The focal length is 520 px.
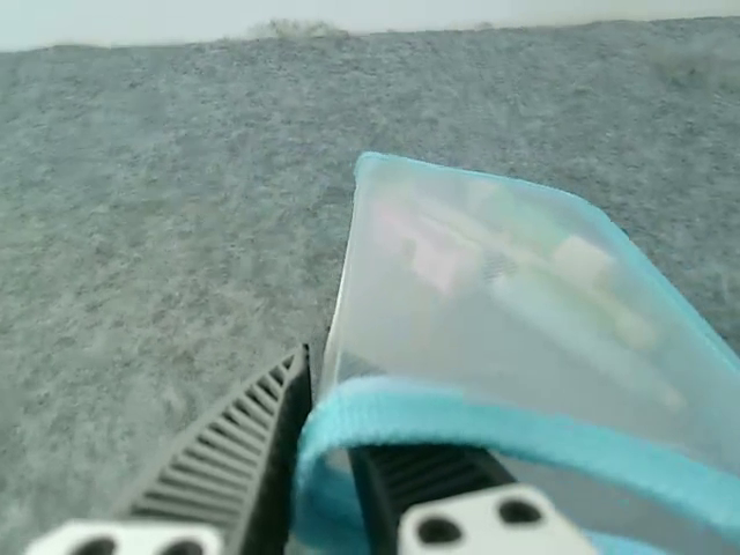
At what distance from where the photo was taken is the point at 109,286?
0.230m

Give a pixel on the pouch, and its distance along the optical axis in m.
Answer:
(393, 337), 0.200 m

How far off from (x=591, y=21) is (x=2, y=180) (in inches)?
16.05

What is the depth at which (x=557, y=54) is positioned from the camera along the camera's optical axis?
1.209ft

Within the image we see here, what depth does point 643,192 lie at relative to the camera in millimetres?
283

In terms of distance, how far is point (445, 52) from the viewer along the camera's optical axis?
1.203 feet

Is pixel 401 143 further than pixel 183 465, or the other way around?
pixel 401 143

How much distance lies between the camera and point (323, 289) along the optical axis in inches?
9.16

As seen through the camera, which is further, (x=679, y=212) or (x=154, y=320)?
(x=679, y=212)

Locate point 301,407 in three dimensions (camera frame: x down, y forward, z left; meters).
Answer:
(0.030, 0.119, 0.016)

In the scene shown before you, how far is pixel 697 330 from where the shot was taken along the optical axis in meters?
0.210

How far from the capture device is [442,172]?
0.884 ft

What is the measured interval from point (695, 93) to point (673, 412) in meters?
0.254

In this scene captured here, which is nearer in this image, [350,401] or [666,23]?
[350,401]

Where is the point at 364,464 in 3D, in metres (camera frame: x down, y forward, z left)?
(0.033, 0.094, 0.001)

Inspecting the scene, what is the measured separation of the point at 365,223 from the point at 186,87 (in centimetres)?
17.1

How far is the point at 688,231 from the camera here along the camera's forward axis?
0.266 meters

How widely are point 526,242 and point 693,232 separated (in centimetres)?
9.7
